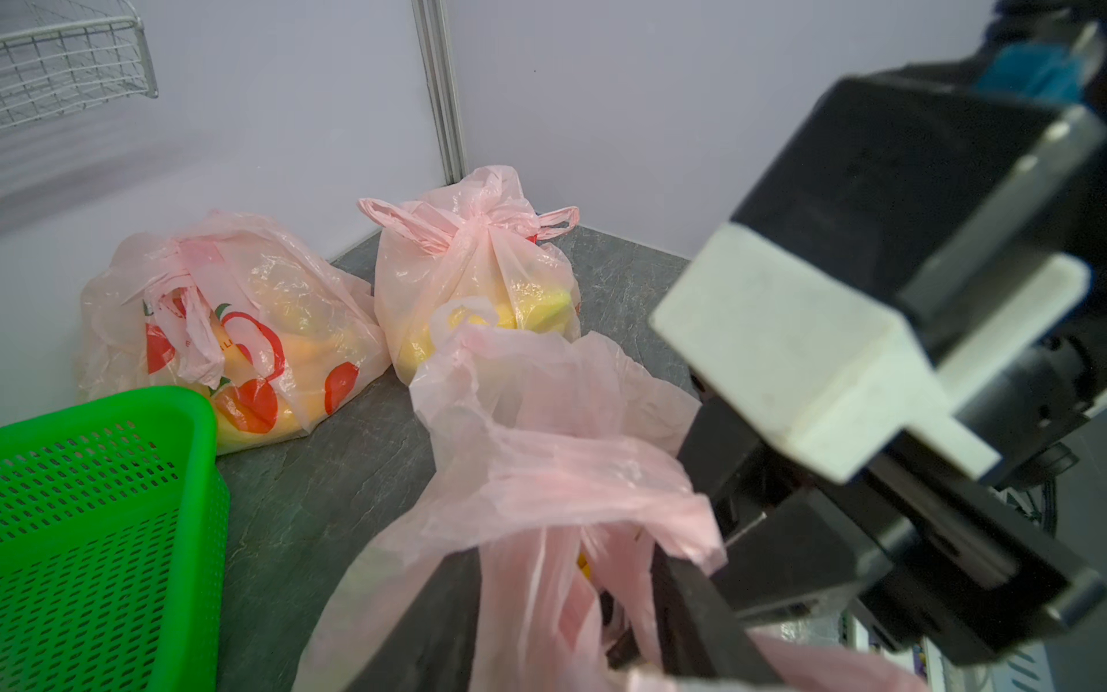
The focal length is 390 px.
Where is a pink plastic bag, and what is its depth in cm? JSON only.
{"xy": [459, 241], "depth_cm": 37.0}
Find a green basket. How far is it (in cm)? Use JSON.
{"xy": [113, 488], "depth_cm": 32.2}
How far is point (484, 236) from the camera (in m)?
0.38
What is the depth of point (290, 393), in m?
0.35
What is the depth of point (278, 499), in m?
0.35
